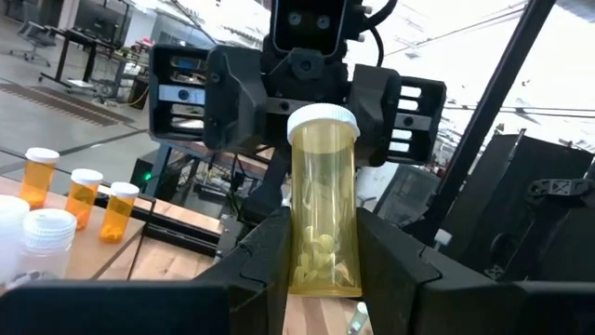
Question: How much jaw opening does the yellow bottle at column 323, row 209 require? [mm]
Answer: 21 mm

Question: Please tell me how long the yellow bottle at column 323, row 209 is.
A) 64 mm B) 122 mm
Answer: A

